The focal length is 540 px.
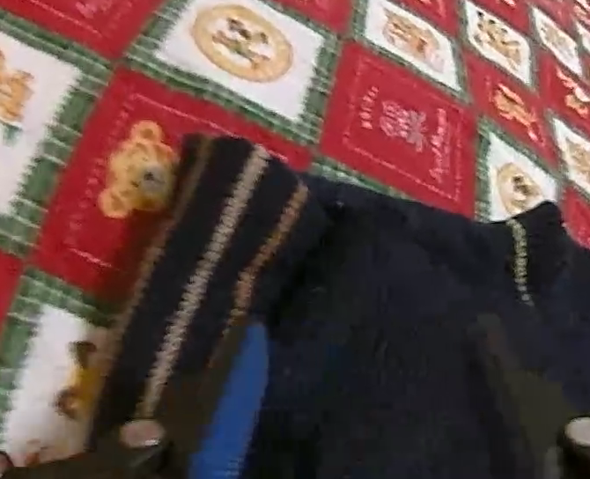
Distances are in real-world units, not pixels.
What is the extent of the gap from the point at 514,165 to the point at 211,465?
11.97 inches

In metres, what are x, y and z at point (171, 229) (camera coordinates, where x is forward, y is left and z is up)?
(0.170, 0.040, 0.003)

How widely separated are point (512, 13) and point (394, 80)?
268 mm

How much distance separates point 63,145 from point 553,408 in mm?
185

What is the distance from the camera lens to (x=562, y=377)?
0.24 metres

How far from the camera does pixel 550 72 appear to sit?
45.1 centimetres

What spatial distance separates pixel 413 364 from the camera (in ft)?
0.61

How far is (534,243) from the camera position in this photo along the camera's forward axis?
0.26 m

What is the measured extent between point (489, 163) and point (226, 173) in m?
0.20

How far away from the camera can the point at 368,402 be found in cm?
17.5

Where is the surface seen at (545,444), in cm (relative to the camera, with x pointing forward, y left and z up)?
(7.3, -3.8, -3.3)

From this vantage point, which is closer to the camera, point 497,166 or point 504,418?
point 504,418

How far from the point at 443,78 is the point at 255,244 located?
0.711 feet

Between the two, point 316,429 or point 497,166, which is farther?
point 497,166

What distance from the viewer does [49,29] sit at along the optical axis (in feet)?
0.68

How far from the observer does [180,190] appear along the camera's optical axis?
0.18 meters

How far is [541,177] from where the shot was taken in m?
0.34

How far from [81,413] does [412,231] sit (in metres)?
0.15

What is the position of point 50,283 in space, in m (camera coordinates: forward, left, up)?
(0.173, 0.085, -0.016)

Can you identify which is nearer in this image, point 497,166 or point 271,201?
point 271,201

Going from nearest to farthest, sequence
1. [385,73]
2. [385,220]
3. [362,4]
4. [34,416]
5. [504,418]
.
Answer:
[504,418]
[34,416]
[385,220]
[385,73]
[362,4]

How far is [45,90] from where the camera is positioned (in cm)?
19.7

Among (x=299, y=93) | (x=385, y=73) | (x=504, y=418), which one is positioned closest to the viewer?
(x=504, y=418)
